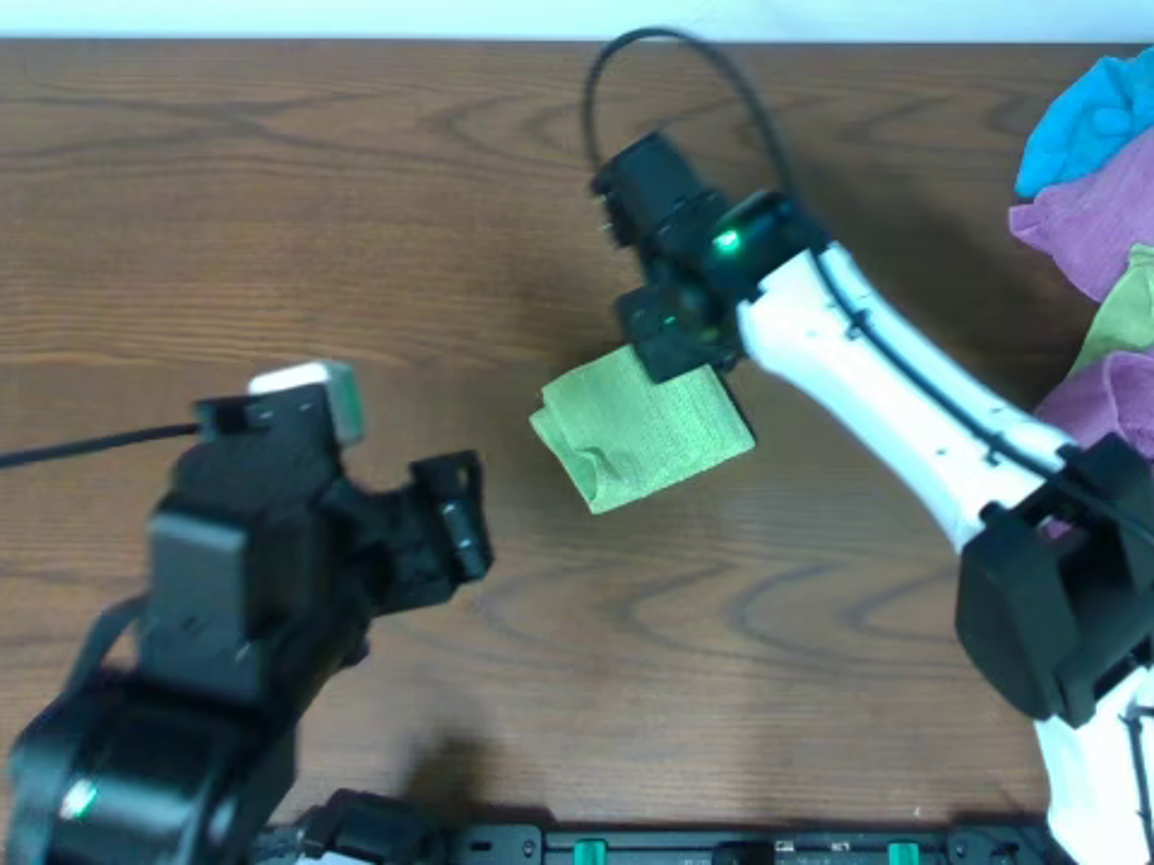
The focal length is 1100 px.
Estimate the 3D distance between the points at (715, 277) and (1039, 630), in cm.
23.7
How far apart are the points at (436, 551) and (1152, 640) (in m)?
0.35
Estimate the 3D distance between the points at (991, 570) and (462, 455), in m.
0.28
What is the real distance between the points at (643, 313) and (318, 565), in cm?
36.1
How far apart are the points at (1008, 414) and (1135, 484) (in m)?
0.06
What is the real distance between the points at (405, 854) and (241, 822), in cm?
30.6
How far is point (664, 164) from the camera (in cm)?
63.5
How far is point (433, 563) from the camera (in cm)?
53.2
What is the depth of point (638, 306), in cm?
75.1
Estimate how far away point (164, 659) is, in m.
0.42
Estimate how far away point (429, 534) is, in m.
0.53
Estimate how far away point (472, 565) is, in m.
0.56
